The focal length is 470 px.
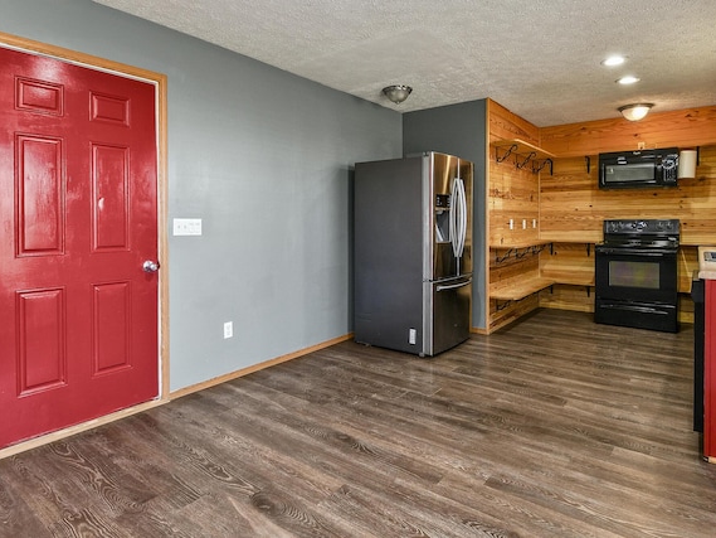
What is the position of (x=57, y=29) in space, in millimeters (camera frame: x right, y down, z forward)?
(-1583, -1258, 2461)

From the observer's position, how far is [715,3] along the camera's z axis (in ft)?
8.90

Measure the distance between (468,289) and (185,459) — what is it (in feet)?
10.0

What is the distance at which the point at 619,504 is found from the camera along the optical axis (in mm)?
1955

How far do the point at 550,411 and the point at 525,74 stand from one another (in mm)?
2717

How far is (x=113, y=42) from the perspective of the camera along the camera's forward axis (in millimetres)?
2708

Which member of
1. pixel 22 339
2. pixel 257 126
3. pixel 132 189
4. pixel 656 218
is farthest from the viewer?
pixel 656 218

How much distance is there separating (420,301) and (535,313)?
8.68ft

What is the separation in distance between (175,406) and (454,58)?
315cm

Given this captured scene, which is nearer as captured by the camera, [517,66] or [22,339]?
[22,339]

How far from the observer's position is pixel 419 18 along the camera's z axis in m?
2.89

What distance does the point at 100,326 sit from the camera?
2.73 meters

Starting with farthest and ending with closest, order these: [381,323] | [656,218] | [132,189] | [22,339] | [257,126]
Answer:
[656,218] → [381,323] → [257,126] → [132,189] → [22,339]

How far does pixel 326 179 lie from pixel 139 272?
196 centimetres

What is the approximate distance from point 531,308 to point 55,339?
531 cm

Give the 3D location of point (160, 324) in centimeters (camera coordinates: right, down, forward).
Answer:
(-127, 36, 302)

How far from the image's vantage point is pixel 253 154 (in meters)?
3.57

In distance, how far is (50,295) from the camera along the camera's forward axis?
250 centimetres

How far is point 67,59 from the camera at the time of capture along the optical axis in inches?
98.7

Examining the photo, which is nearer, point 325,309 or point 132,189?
point 132,189

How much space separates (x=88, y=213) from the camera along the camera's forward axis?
2.64 meters

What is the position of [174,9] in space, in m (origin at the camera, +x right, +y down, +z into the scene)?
(-1.06, -1.50, 2.72)
